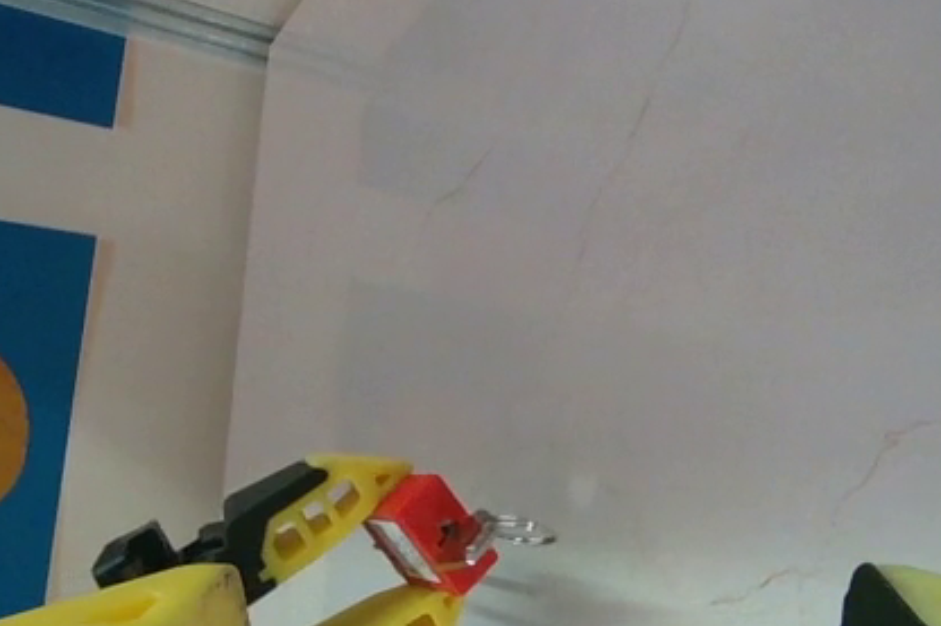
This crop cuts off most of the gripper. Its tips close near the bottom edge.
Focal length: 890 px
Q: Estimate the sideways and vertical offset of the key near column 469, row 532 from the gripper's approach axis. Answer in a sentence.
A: To center the key near column 469, row 532 on the tool axis, the gripper moves 0.025 meters left and 0.133 meters down.
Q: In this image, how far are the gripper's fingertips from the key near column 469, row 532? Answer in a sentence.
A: The separation between the fingertips and the key near column 469, row 532 measures 0.210 meters.
